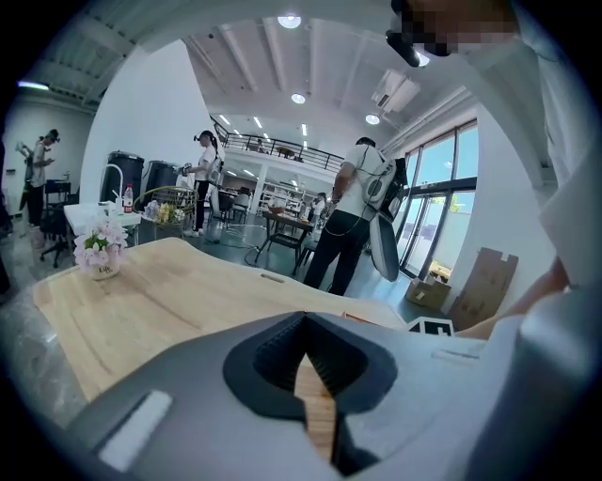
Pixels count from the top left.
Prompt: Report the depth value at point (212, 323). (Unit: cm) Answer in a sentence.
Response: From the viewpoint of this photo, point (212, 323) is 31.6 centimetres away.

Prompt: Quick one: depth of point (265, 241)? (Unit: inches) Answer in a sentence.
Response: The depth of point (265, 241) is 69.2 inches.

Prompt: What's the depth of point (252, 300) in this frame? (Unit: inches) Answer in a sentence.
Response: From the viewpoint of this photo, point (252, 300) is 18.5 inches away.

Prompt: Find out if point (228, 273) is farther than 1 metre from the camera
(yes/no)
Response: no

